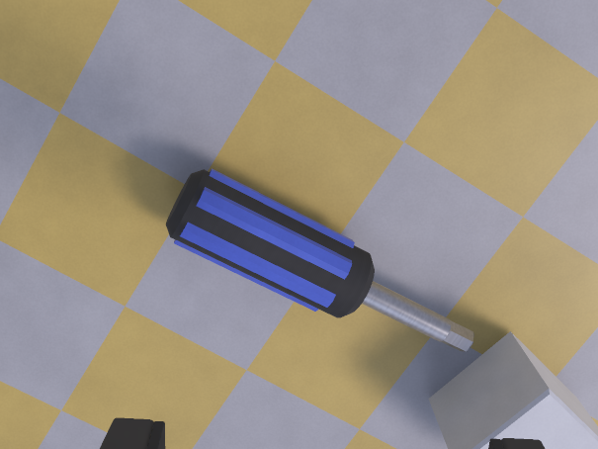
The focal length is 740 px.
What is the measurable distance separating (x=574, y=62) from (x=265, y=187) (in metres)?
0.108

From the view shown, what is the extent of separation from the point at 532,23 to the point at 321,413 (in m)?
0.156

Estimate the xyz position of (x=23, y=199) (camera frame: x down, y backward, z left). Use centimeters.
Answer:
(-0.8, -24.5, 9.2)

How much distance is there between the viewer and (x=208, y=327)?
265mm

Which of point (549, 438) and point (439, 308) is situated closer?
point (549, 438)

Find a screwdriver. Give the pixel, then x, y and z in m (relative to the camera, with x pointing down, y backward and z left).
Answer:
(292, 254), at (0.009, -0.231, 0.002)

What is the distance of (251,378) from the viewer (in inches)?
10.77

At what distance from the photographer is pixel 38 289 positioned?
257mm

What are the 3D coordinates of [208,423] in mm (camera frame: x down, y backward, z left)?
(75, -279, 34)

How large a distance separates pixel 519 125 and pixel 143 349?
5.99 inches

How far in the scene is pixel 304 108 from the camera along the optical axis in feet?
0.788

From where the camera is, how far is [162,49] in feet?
0.758

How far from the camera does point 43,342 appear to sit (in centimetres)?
26.4

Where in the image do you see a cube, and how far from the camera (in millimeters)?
(515,407), 241 millimeters

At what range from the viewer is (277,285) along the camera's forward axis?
0.779 feet

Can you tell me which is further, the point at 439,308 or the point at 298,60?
the point at 439,308

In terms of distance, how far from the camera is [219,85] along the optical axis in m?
0.236

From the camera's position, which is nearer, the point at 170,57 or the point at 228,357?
the point at 170,57

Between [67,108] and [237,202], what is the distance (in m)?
0.064
